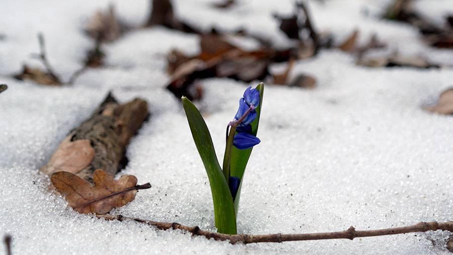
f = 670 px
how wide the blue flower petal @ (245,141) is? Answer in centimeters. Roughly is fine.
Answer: 1 centimeter.
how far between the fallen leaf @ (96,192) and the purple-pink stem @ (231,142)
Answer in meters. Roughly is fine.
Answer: 0.12 meters.
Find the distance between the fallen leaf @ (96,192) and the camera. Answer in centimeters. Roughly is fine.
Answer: 48 centimeters.
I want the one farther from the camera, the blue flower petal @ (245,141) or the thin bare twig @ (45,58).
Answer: The thin bare twig.
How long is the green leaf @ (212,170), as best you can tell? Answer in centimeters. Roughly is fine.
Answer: 9 centimeters.
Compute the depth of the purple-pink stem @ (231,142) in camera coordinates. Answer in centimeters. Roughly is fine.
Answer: 42 centimeters.
